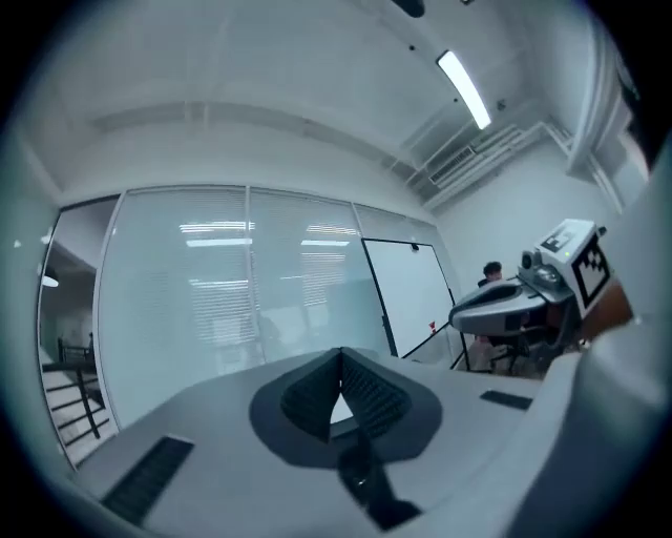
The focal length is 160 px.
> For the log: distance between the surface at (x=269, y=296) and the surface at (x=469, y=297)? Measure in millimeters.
The distance is about 1007 mm.
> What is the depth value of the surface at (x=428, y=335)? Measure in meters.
Around 1.104 m.
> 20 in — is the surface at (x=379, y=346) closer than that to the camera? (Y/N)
N.
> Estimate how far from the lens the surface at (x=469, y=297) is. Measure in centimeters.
I'd estimate 15.6 cm.
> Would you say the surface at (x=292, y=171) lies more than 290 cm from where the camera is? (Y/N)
N.
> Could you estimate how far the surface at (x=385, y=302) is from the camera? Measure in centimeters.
The surface at (x=385, y=302) sits about 100.3 cm away.
